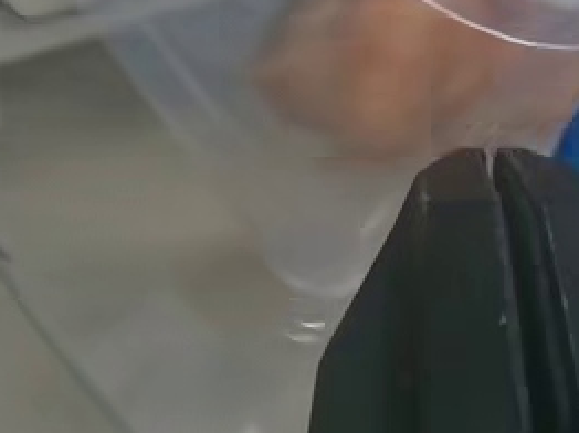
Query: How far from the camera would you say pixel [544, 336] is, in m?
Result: About 0.06 meters.
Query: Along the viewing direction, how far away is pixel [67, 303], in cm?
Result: Estimated at 15 centimeters.
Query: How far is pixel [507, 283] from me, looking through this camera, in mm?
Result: It's roughly 68 millimeters from the lens.
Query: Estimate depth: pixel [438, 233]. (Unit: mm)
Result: Estimated at 73 millimeters.
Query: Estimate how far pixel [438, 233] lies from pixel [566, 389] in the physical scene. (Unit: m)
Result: About 0.02 meters apart.
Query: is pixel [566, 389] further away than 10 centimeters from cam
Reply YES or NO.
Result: NO
